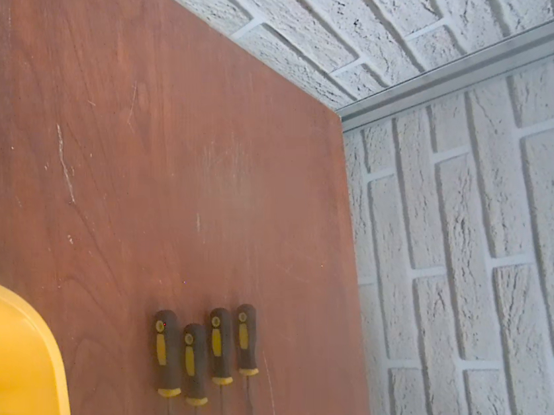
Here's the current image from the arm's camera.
At what distance from the camera does the surface at [335, 414] appear, in cm?
approx. 56.3 centimeters
Can you measure the surface at [384, 55] to the surface at [218, 246], in cm?
approx. 37.7 centimeters
How much distance lies between the surface at [26, 158] and the surface at [250, 15], point to point, in cm?
approx. 34.5 centimeters
How far is the surface at [523, 79] located from the surface at [335, 414], in cm?
approx. 46.5 centimeters
Who's farther from the camera here, the surface at [290, 61] or the surface at [26, 158]?
the surface at [290, 61]
Which of the surface at [384, 55] or the surface at [250, 15] is the shorter distance from the camera?
the surface at [250, 15]
the depth at the surface at [218, 246], in cm?
approx. 42.5 centimeters
From where this photo was taken, how far away is the surface at [523, 79], in cm?
approx. 69.6 centimeters
